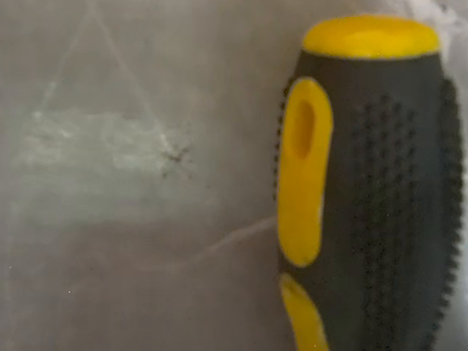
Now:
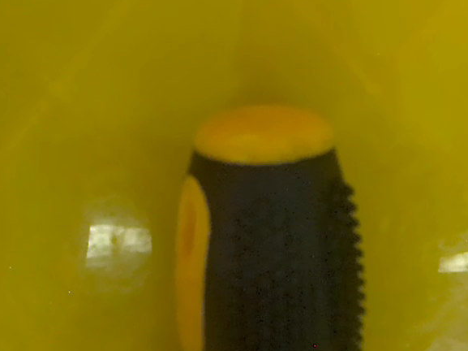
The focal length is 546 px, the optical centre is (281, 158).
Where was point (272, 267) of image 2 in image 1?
moved
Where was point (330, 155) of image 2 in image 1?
moved
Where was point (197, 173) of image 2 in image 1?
moved
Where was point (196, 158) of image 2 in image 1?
moved
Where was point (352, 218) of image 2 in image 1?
moved
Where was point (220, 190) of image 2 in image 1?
moved
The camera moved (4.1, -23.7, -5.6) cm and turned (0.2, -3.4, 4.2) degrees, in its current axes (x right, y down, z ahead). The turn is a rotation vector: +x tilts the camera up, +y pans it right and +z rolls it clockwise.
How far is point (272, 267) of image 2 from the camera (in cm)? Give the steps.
Same point in image 1: it moved, so can't triangulate
Depth ≈ 6.9 cm
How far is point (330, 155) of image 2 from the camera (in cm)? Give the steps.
Same point in image 1: it moved, so can't triangulate
Depth ≈ 7.1 cm
